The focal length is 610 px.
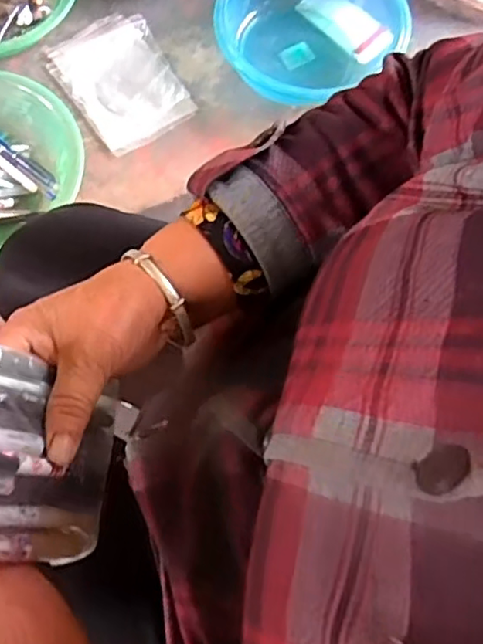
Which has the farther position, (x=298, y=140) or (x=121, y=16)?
(x=121, y=16)

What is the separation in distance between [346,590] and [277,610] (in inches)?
1.23

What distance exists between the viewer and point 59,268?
1.658 ft

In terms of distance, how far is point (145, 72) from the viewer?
750 millimetres

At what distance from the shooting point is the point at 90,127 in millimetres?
709

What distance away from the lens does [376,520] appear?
0.777 feet

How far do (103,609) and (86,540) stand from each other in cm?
8.5

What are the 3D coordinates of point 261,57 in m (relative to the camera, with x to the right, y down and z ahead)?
(0.022, -0.350, 0.778)

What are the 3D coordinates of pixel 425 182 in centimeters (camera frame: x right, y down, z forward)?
(7.6, -6.5, 28.6)

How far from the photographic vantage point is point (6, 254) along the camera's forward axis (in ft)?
1.667

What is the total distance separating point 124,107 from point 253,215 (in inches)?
18.24

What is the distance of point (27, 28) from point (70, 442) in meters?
0.606

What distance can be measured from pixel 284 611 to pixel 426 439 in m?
0.081

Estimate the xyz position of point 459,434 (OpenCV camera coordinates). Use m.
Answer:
(0.063, 0.031, 0.221)

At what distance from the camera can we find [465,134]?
12.50 inches

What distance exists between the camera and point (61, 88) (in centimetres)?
72.2

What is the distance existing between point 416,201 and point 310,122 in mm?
112

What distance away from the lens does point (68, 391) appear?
298mm

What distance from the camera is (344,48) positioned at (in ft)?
2.664
